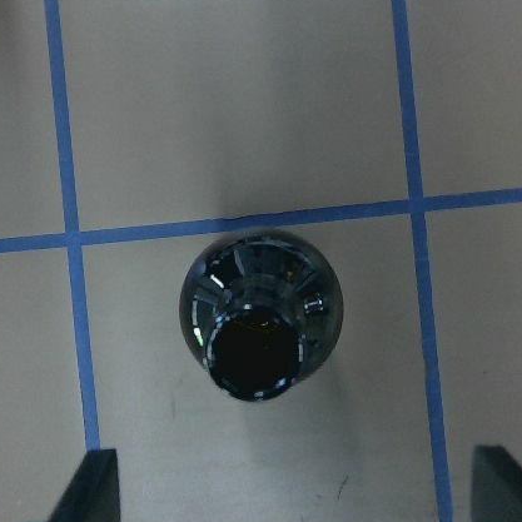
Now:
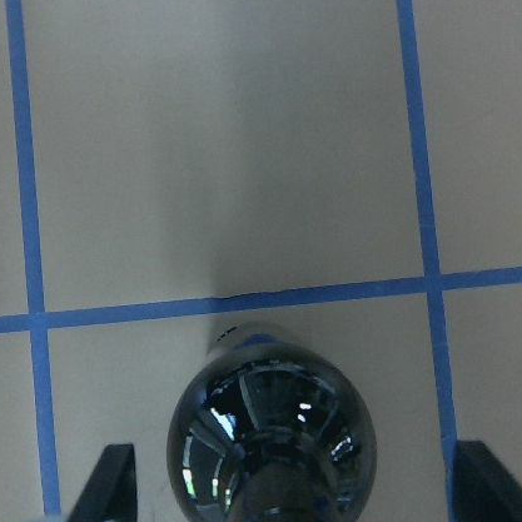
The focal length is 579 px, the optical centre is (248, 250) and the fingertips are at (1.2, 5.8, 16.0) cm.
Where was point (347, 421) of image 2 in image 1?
[320, 289]
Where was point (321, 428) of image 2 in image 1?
[299, 286]
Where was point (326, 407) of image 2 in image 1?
[305, 273]
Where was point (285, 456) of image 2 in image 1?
[267, 297]
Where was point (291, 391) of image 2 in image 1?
[277, 258]
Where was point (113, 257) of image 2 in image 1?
[137, 183]
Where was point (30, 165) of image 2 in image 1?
[64, 103]
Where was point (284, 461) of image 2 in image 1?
[266, 299]
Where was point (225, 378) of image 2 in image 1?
[222, 251]
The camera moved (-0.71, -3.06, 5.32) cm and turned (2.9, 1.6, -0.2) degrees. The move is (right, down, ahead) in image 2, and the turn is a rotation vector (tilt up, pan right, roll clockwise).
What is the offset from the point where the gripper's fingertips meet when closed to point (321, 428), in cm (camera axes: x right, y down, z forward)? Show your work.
Same point in image 1: (299, 286)
Lens distortion: small
With the camera's turn undone = (299, 286) rotated by (-2.9, -1.6, 0.2) degrees = (283, 316)
Disparity in y = 316 − 428 = -112 px
Pixels from centre = 316 − 250 = 66 px
Depth = (focal length × move down − pixels from centre × move ahead) / disparity = (579 × (-3.06) − 66 × 5.32) / (-112) = (-1771.74 − 351.12) / (-112) = -2122.86 / (-112) = 19.0 cm
Right of the camera = (x − centre x) × depth / focal length = (321 − 248) × 19.0 / 579 = 2.4 cm
Down from the camera = (y − centre y) × depth / focal length = (428 − 250) × 19.0 / 579 = 5.8 cm
From the fingertips = (right, down, depth) − fingertips = (2.4, 5.8, 19.0) − (1.2, 5.8, 16.0) = (1.2, 0.0, 3.0) cm
Would the fingertips close on that exact spot? no
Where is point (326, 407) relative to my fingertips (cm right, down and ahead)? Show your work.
Same point in image 1: (305, 273)
Lens distortion: small
With the camera's turn undone = (305, 273) rotated by (-2.9, -1.6, 0.2) degrees = (289, 303)
Disparity in y = 303 − 407 = -104 px
Pixels from centre = 303 − 250 = 53 px
Depth = (focal length × move down − pixels from centre × move ahead) / disparity = (579 × (-3.06) − 53 × 5.32) / (-104) = (-1771.74 − 281.96) / (-104) = -2053.7 / (-104) = 19.7 cm
Right of the camera = (x − centre x) × depth / focal length = (326 − 248) × 19.7 / 579 = 2.7 cm
Down from the camera = (y − centre y) × depth / focal length = (407 − 250) × 19.7 / 579 = 5.3 cm
From the fingertips = (right, down, depth) − fingertips = (2.7, 5.3, 19.7) − (1.2, 5.8, 16.0) = (1.5, -0.5, 3.7) cm
Would the fingertips close on that exact spot? no
